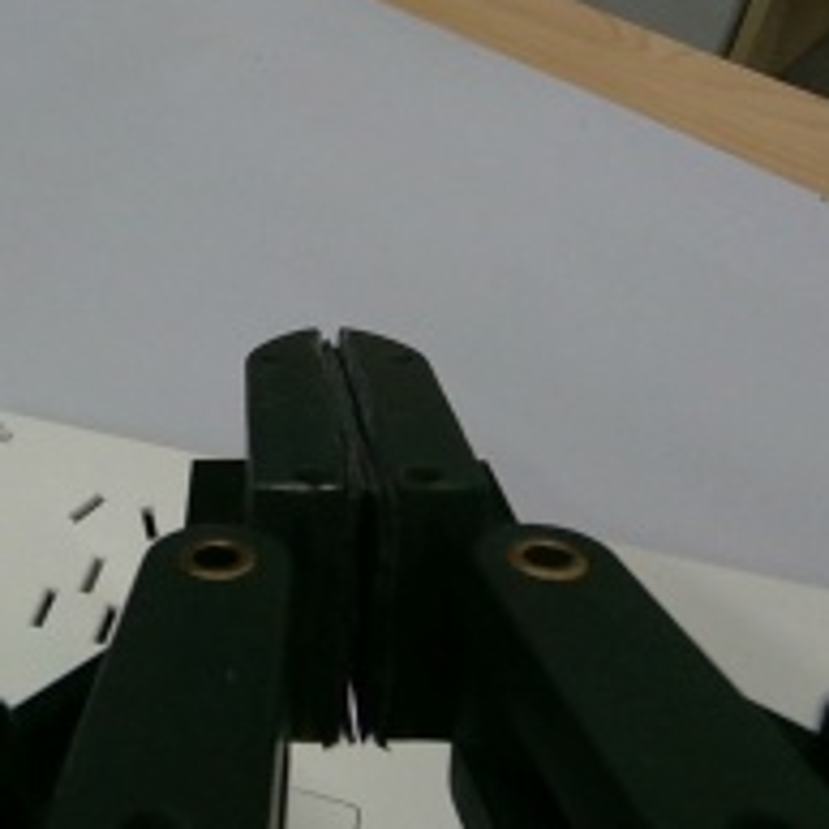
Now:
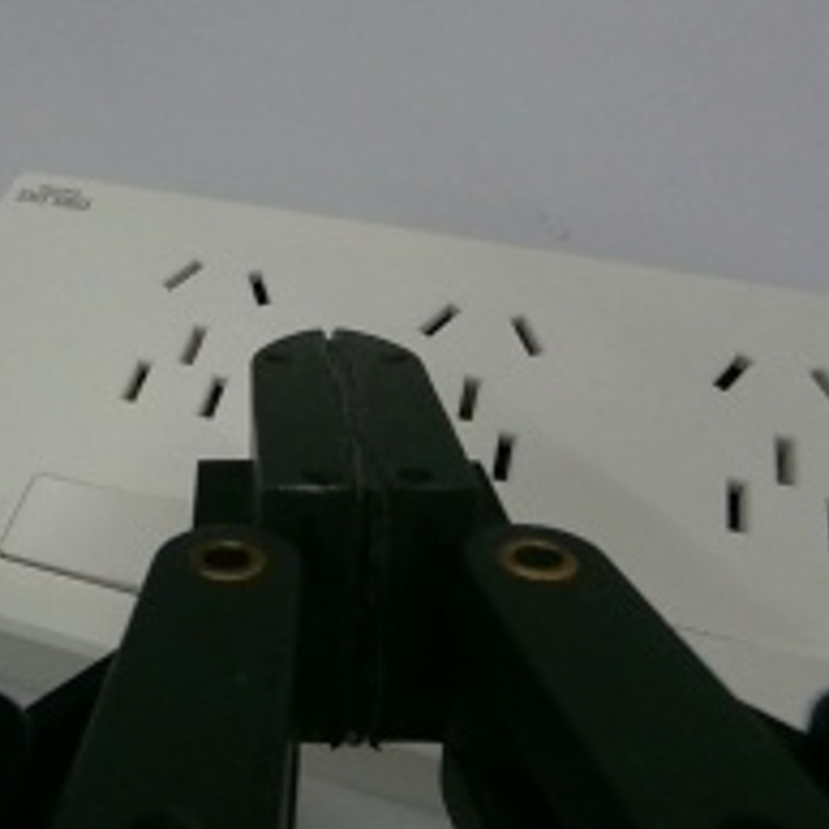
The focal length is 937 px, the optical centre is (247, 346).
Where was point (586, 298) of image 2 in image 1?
hidden
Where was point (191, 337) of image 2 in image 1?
[90, 568]
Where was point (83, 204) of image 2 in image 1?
[6, 436]
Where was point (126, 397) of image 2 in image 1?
[35, 623]
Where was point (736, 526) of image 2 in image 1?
hidden
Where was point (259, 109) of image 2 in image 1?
[165, 323]
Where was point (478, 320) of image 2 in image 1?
hidden
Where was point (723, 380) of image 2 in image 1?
hidden
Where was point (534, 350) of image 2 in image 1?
hidden
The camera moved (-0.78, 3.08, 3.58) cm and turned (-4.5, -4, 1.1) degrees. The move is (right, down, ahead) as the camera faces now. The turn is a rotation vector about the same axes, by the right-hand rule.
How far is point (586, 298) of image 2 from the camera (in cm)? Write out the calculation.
Match in image 1: hidden, so can't triangulate
Depth ~ 15.0 cm
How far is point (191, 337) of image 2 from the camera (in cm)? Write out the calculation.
Match in image 1: (90, 568)
Lens distortion: small
Without the rotation = (90, 568) rotated by (4.5, 4, -1.1) degrees = (162, 492)
Disparity in y = 492 - 337 = 155 px
Pixels from centre = 492 - 346 = 146 px
Depth = (focal length * move down - pixels from centre * move ahead) / disparity = (937 * 3.08 - 146 * 3.58) / 155 = (2885.96 - 522.68) / 155 = 2363.28 / 155 = 15.2 cm
